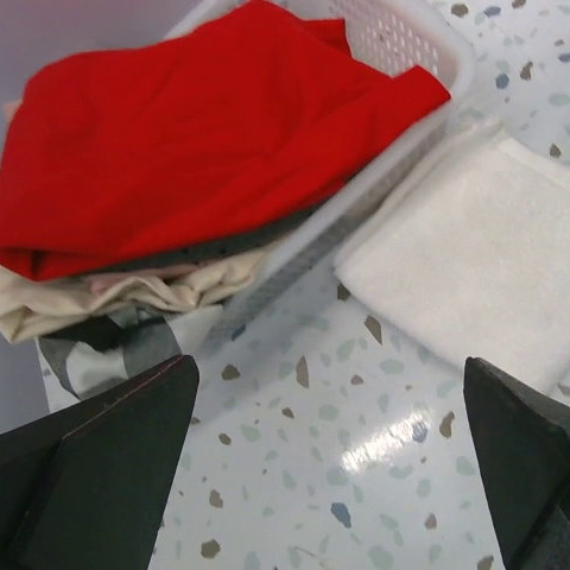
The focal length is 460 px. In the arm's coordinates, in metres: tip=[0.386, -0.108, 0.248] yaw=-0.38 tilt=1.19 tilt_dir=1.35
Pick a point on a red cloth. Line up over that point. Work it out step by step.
Red cloth: at (194, 132)
Where the gripper would land: (449, 410)
Offset right in the image ≈ -0.153 m
Offset up in the image ≈ 0.194 m
Image right, in the arm's axes = (cos(yaw), sin(yaw)) = (cos(-0.38), sin(-0.38)) = (0.929, -0.371)
Image up, in the arm's axes = (-sin(yaw), cos(yaw)) = (0.371, 0.929)
Move = offset right × image right + offset up × image up = -0.153 × (0.929, -0.371) + 0.194 × (0.371, 0.929) = (-0.070, 0.237) m
Goal = tip + move = (0.386, -0.108) + (-0.070, 0.237) = (0.316, 0.129) m
Length of the move = √((-0.070)² + 0.237²) = 0.247 m
Lined up to begin with (within 0.02 m)? 0.247 ≥ 0.02, so no
